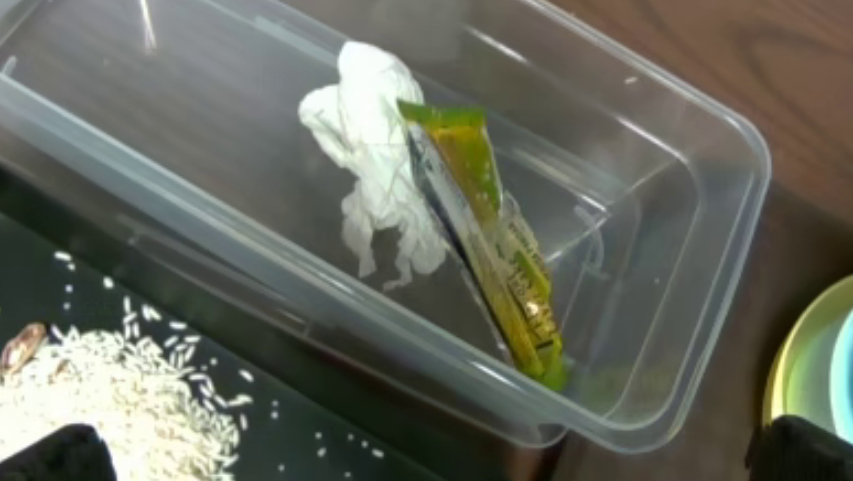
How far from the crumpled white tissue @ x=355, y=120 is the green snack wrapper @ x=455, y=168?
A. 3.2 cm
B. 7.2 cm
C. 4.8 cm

C.

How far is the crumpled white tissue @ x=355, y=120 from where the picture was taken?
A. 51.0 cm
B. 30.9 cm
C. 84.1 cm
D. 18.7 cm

B.

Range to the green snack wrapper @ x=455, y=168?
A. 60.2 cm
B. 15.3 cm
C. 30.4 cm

C.

